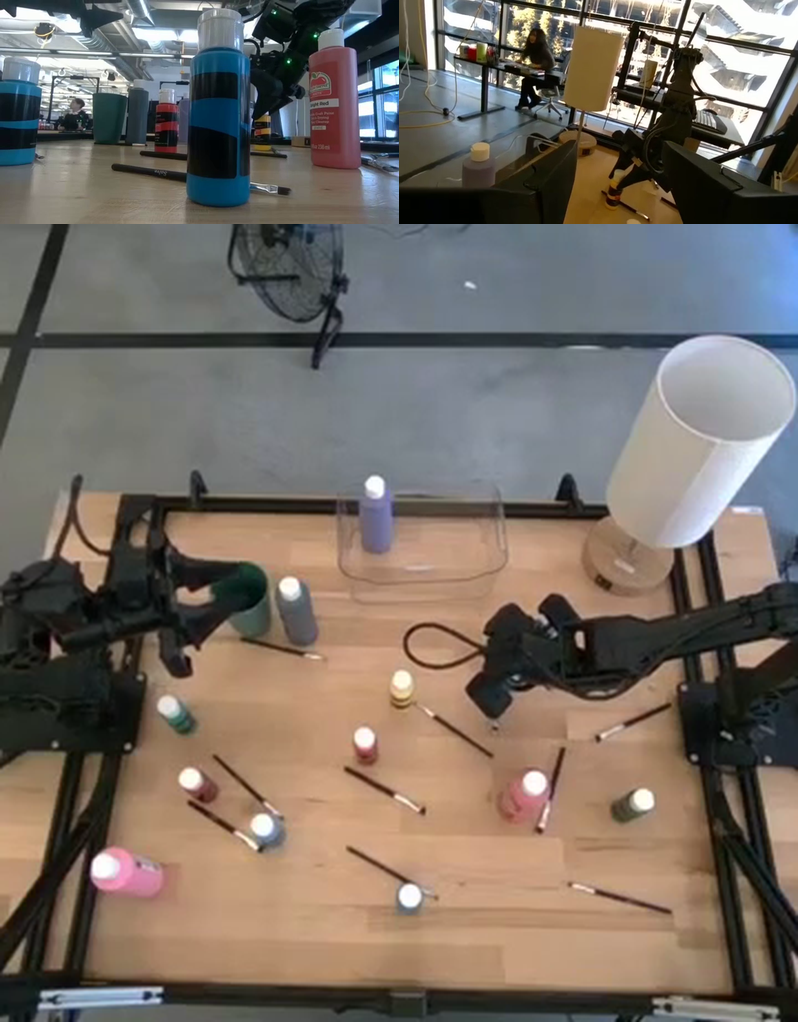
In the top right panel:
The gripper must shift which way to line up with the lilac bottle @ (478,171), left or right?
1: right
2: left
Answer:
2
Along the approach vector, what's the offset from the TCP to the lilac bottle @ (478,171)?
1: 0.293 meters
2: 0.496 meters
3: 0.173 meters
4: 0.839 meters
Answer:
3
